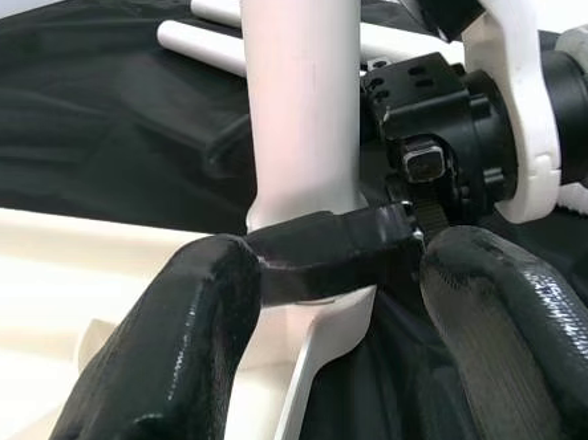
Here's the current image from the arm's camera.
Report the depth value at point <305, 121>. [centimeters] 17.7 cm
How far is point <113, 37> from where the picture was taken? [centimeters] 48.8 cm
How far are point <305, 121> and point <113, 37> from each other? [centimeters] 38.1 cm
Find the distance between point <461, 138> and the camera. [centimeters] 16.4 cm
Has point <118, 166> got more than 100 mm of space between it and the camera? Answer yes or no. yes
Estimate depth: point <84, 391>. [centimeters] 6.2 cm
